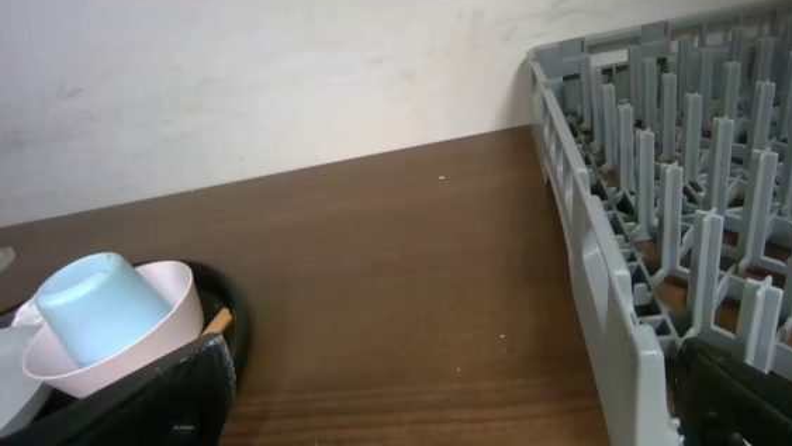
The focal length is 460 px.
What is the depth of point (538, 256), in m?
0.38
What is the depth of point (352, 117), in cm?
61.2
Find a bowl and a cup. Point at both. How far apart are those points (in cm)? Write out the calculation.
Bowl: pixel (48, 363), depth ≈ 32.7 cm
Cup: pixel (101, 306), depth ≈ 32.4 cm
Gap in the image plane ≈ 5.9 cm
Depth gap = 32.7 − 32.4 = 0.3 cm
Straight-line distance = √(gap in the image plane² + depth gap²) = √(5.9² + 0.3²) = 5.9 cm
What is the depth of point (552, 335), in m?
0.30
